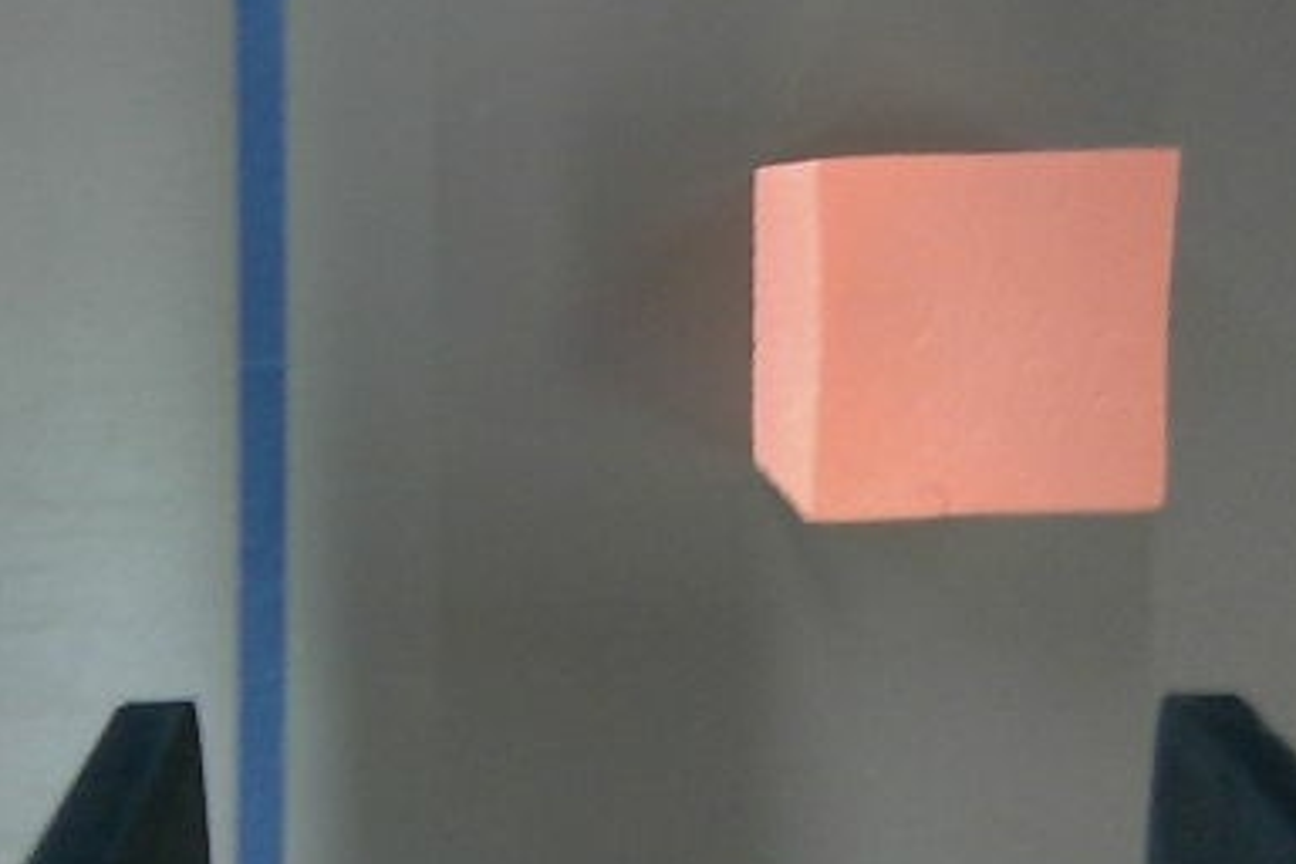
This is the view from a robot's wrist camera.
Q: What gripper opening do I need for the orange block?
Options: 7.7 cm | 4.0 cm
A: 7.7 cm
Q: what is distance of the orange block to the camera
Options: 44.8 cm | 26.2 cm | 76.6 cm | 131.2 cm
A: 26.2 cm
